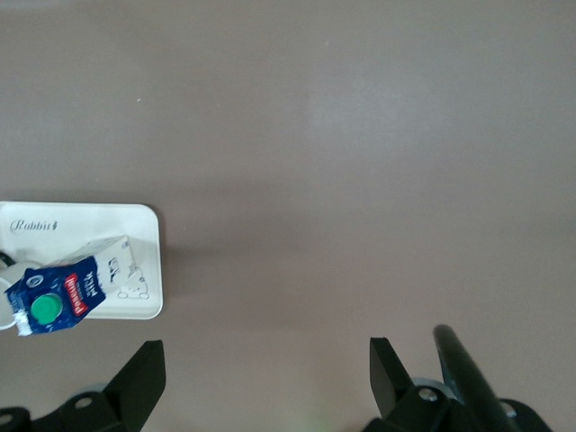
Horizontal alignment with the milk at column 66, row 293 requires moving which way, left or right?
left
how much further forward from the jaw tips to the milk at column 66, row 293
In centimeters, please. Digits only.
29.5
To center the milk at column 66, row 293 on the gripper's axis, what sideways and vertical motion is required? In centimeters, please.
left: 28.7, down: 7.7
